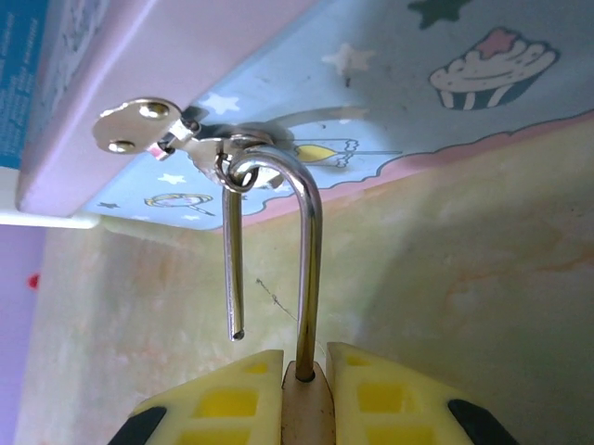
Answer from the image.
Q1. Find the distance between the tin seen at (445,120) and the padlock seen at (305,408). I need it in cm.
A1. About 6 centimeters.

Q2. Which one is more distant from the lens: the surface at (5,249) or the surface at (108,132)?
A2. The surface at (5,249), I'd say.

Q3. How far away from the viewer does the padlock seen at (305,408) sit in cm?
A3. Approximately 7 centimeters.

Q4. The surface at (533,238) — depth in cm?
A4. Roughly 7 centimeters.

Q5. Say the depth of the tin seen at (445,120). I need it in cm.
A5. About 7 centimeters from the camera.

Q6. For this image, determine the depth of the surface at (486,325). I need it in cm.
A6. Approximately 8 centimeters.

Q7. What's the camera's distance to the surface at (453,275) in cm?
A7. Depth: 8 centimeters.

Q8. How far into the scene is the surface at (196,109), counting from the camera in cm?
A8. Looks like 7 centimeters.

